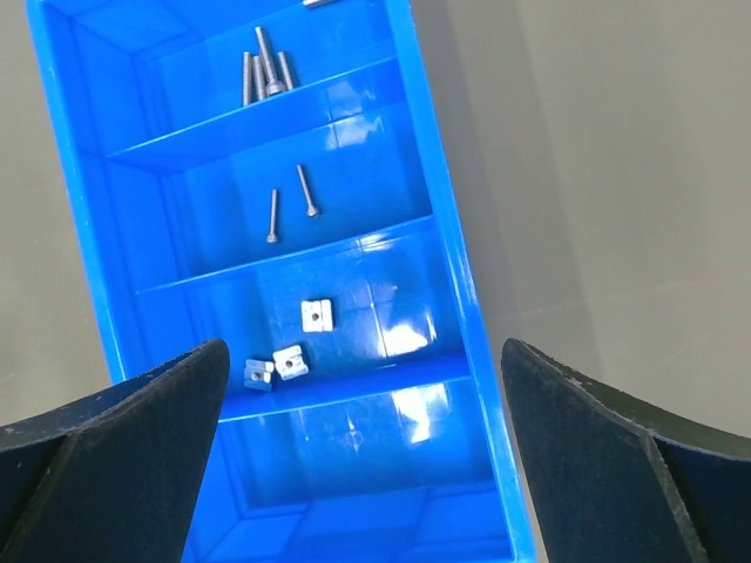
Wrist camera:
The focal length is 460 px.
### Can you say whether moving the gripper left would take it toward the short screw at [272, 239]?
yep

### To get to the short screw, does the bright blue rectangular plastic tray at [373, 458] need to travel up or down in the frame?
up

